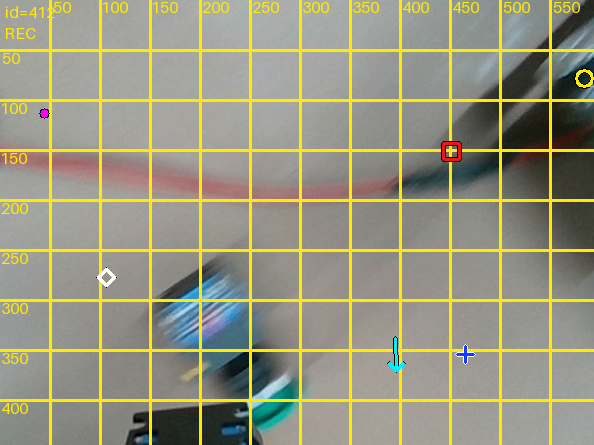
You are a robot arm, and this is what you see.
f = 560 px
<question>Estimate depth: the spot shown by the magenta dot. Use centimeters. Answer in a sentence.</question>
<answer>Its depth is about 24.2cm.</answer>
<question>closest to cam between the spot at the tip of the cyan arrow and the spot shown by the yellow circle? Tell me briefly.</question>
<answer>The spot shown by the yellow circle, I think.</answer>
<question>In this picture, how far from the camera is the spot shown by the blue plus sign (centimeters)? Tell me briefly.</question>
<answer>Around 31.3cm.</answer>
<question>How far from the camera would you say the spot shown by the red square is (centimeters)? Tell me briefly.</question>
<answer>29.1cm, roughly.</answer>
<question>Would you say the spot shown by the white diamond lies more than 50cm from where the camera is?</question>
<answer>no</answer>
